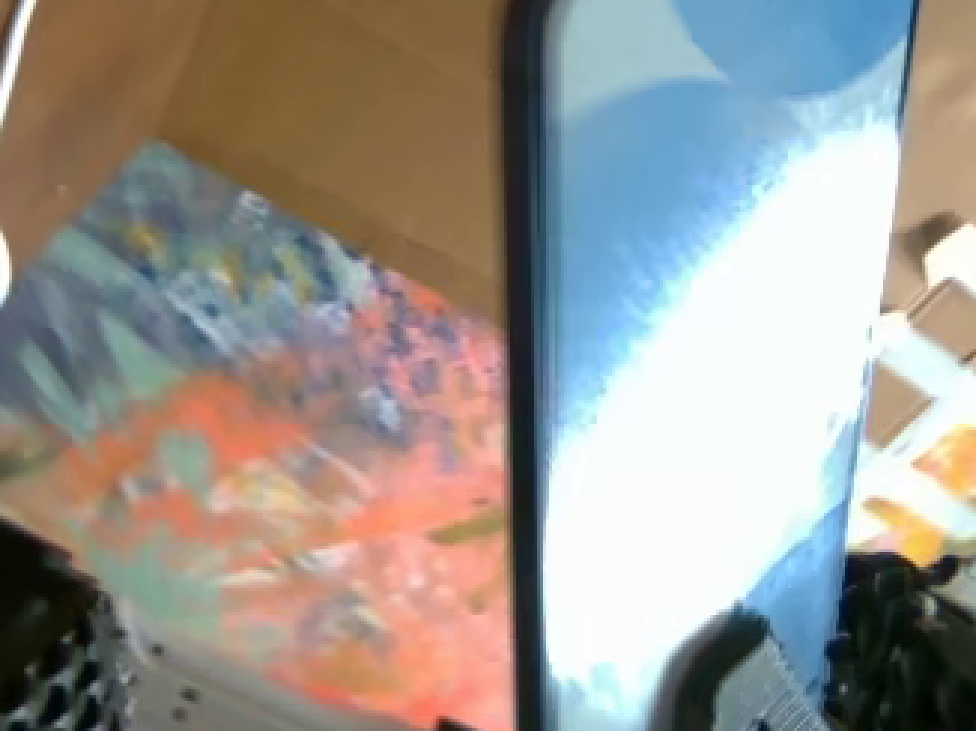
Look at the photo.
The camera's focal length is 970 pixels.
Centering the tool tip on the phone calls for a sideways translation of 3.1 cm right.
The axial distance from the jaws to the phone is 4.6 cm.
